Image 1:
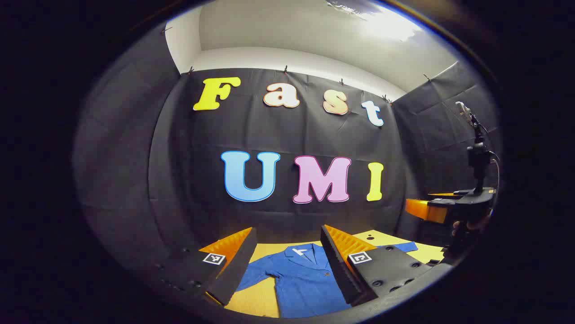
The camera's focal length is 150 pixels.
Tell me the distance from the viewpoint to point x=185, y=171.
68.2 centimeters

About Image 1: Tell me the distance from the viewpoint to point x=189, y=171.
68.4 centimeters

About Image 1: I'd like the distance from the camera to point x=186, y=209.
67.4 centimeters

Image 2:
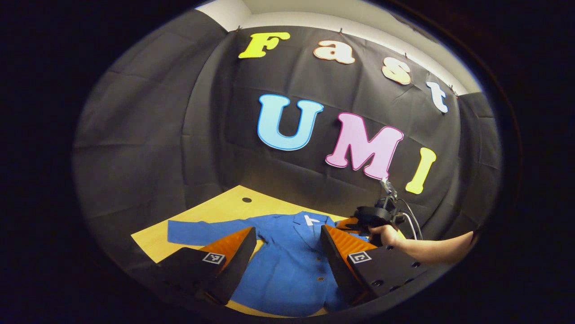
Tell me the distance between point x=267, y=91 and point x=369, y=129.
51.4 centimeters

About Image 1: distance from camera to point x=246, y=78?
71.9 centimeters

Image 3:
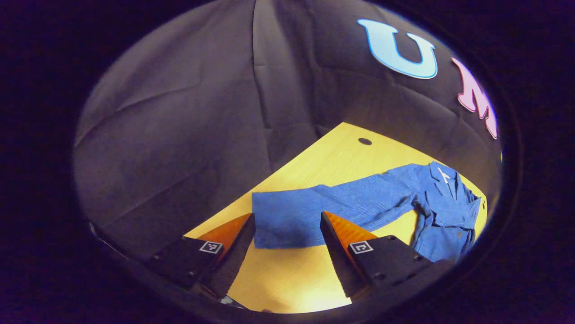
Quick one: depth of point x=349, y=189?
25.4 centimeters

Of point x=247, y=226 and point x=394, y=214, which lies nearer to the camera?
point x=247, y=226

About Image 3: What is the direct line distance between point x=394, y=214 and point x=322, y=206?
14.1 centimeters

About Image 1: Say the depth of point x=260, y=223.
72.1 centimeters

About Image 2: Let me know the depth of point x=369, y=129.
54.0 centimeters

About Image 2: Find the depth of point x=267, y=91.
60.5 centimeters

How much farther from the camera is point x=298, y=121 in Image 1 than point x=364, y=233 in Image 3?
65.4 centimeters

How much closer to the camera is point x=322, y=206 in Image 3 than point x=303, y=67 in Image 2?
29.6 centimeters

